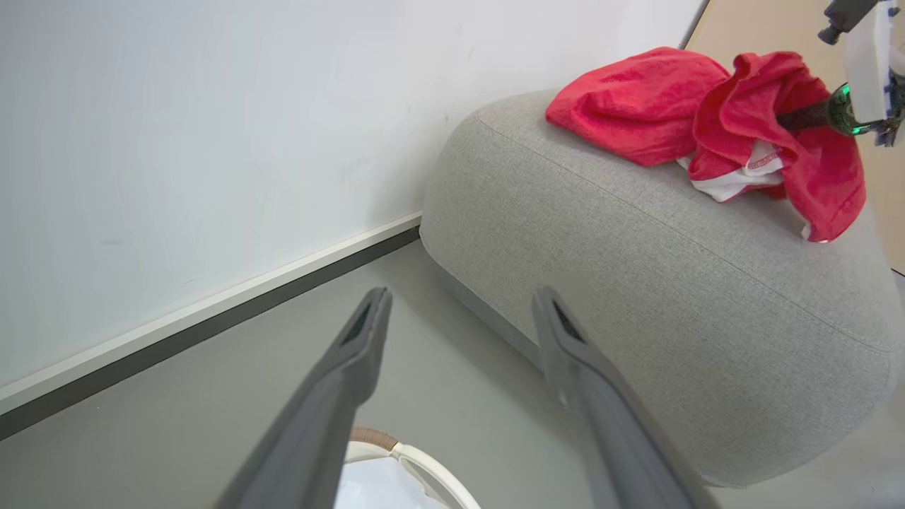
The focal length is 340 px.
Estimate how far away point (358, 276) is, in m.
0.637
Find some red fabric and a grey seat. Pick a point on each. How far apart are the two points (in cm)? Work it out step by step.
Red fabric: at (658, 107), depth ≈ 35.4 cm
Grey seat: at (743, 317), depth ≈ 30.4 cm
Gap across the image ≈ 22.0 cm
Depth gap = 35.4 − 30.4 = 5.0 cm
Distance = √(gap across the image² + depth gap²) = √(22.0² + 5.0²) = 22.6 cm
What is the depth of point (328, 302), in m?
0.581
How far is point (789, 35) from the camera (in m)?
1.094
